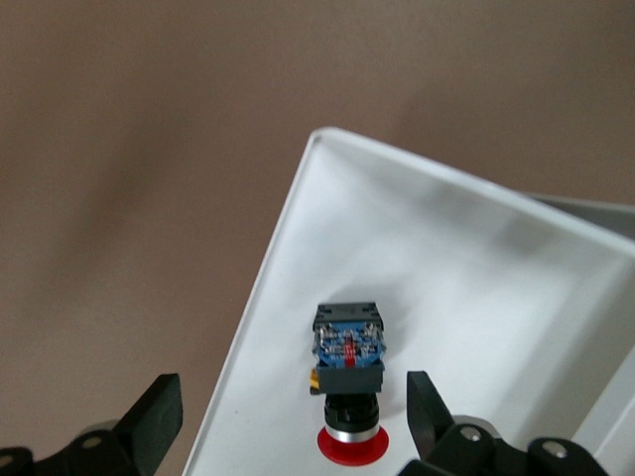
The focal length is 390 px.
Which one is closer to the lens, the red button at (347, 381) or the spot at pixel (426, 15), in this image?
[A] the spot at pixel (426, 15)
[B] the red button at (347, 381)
B
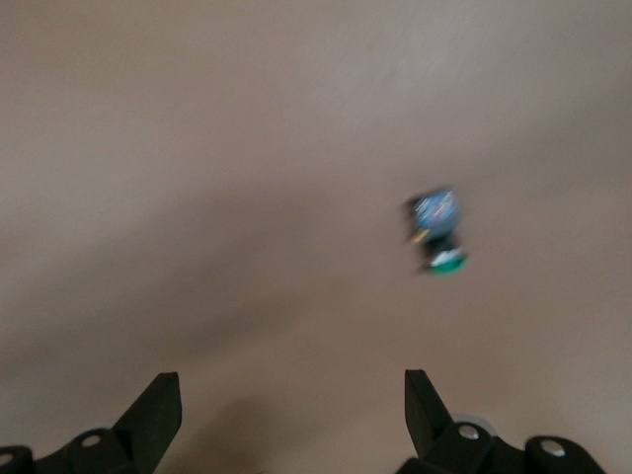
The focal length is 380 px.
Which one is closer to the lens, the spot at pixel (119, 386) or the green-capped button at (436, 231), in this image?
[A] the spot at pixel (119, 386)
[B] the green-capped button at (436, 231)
B
